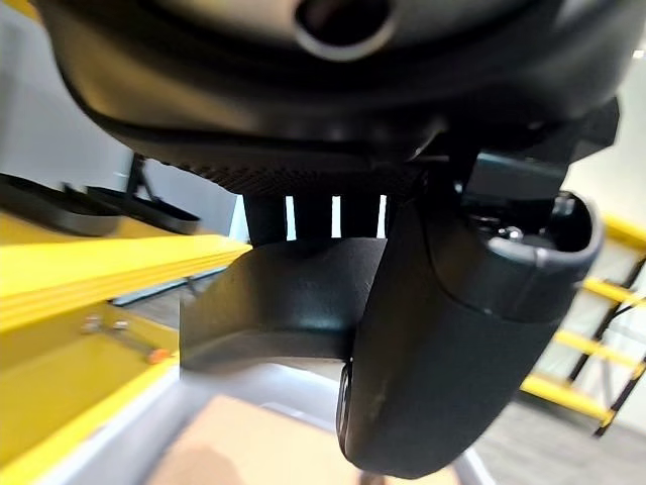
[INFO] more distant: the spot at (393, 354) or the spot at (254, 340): the spot at (254, 340)
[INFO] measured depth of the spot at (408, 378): 7 centimetres
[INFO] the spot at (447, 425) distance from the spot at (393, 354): 2 centimetres
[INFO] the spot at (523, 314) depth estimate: 6 centimetres
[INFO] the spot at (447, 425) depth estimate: 8 centimetres
